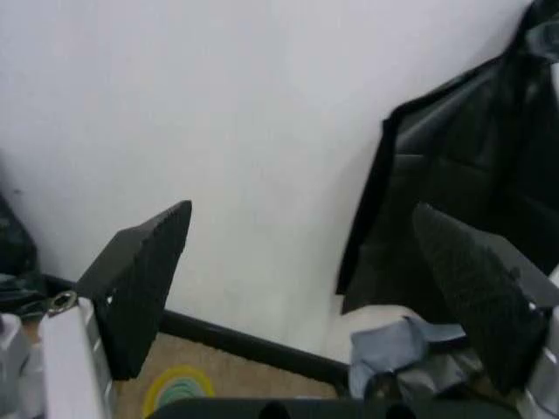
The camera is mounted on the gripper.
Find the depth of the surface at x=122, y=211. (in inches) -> 20 inches
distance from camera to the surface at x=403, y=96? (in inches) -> 17 inches
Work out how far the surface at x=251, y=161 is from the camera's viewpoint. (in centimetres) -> 47 centimetres
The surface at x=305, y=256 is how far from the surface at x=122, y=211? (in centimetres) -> 34 centimetres
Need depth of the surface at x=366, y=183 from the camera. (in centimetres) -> 47 centimetres
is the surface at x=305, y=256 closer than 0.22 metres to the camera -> no
